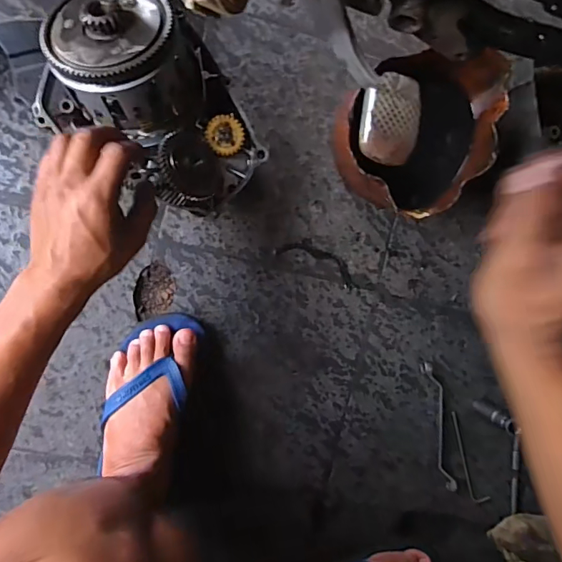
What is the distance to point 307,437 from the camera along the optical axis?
0.629 m

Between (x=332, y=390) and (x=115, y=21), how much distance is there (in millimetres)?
491

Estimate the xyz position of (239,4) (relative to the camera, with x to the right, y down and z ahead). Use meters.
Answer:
(-0.022, -0.144, 0.240)

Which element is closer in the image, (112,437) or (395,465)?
(112,437)

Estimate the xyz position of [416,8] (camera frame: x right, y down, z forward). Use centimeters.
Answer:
(8.1, -16.3, 27.5)

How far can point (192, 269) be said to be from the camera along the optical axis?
590 millimetres

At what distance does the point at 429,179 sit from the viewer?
2.090 feet

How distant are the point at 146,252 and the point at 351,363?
1.011 ft

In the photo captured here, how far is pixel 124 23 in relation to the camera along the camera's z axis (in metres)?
0.408

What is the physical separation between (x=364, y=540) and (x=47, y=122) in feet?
2.155

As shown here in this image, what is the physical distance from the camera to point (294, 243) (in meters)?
0.603

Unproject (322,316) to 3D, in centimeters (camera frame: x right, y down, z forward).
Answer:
(5.5, 4.8, 61.9)

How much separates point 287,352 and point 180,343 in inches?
5.61

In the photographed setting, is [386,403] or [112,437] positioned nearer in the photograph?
[112,437]

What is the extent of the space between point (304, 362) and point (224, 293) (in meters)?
0.142

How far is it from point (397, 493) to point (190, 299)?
0.398 m

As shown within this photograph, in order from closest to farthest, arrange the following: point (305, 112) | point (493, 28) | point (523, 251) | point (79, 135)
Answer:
point (523, 251)
point (493, 28)
point (79, 135)
point (305, 112)

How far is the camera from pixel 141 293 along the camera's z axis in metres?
0.587

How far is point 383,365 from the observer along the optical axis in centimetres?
63.6

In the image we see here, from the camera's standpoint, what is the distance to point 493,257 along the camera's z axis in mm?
283

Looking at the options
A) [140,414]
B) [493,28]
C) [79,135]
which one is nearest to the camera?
[493,28]

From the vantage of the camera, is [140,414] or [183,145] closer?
[183,145]

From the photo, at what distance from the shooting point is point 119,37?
0.411 metres
